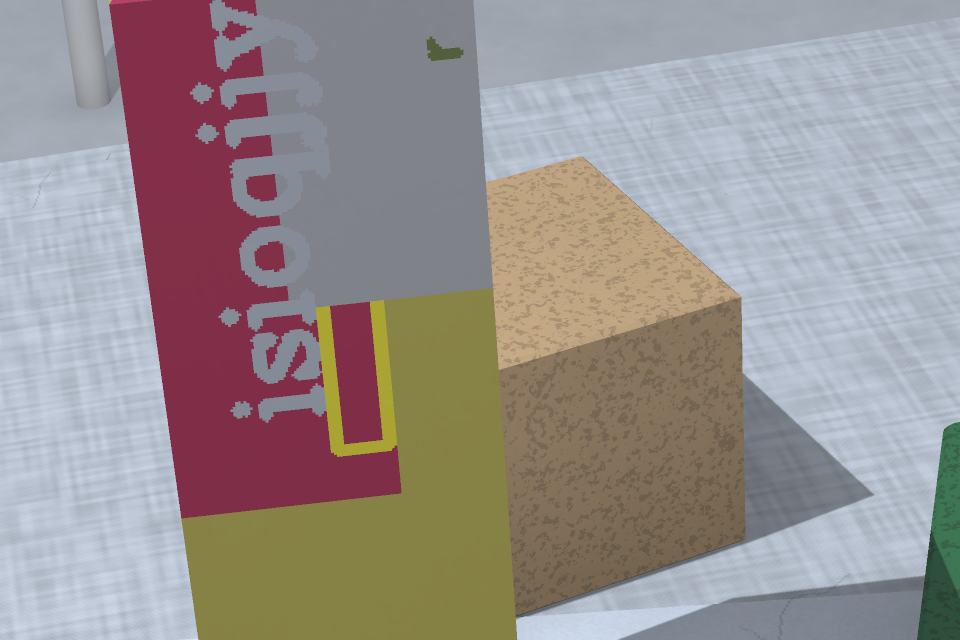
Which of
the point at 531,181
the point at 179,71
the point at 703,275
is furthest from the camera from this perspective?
the point at 531,181

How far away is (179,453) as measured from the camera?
34.3cm

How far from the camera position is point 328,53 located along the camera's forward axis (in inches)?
12.54

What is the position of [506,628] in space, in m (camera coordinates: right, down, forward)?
(0.003, 0.039, 0.362)

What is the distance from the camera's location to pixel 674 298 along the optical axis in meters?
0.51

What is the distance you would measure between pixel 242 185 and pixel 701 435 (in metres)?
0.21

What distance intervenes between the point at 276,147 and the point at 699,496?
0.22 m

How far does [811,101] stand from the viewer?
2.261 feet

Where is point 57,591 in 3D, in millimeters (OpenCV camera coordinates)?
(-79, 51, 536)

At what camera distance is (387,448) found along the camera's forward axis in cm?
34.6

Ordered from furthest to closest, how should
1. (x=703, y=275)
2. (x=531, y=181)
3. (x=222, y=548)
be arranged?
(x=531, y=181) → (x=703, y=275) → (x=222, y=548)

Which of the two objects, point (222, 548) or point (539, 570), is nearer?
point (222, 548)

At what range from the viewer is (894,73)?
69.9 centimetres

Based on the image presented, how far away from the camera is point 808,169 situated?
0.66 meters

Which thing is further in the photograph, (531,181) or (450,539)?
(531,181)

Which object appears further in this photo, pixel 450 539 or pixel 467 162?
pixel 450 539

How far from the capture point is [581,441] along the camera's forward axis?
507 mm

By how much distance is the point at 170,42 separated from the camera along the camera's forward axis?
0.32 meters

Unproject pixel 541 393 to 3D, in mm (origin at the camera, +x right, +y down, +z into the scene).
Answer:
(11, 13, 498)

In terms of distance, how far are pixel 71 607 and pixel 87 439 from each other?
0.188 ft

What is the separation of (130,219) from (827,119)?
0.17m

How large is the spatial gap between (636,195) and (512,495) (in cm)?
16.3
